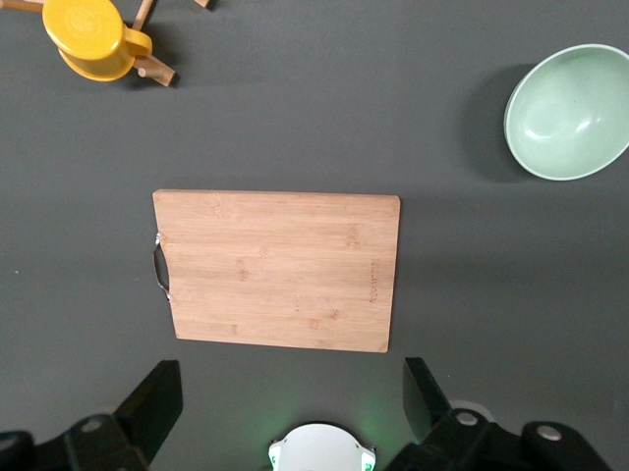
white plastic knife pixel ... Not in view.
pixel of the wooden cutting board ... <281, 270>
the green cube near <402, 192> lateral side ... Can't see any green cube.
